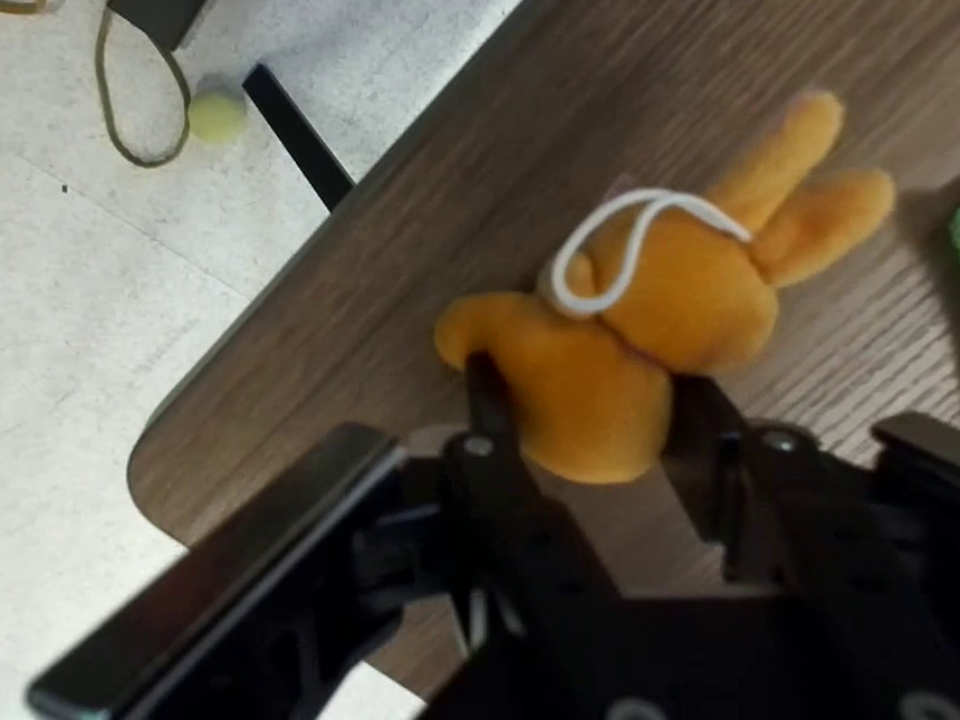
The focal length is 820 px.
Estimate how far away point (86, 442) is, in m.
1.00
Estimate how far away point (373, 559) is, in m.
0.10
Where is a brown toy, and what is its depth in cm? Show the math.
Pixel: (588, 342)
Edge pixels: (619, 197), (731, 369)
Apparent size = sqrt((731 - 619)^2 + (369 - 197)^2) = 205 px
True size ≈ 3.9 cm
Distance from the camera = focal length * true size / apparent size = 820 * 3.9 / 205 = 15.6 cm
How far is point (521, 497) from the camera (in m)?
0.11
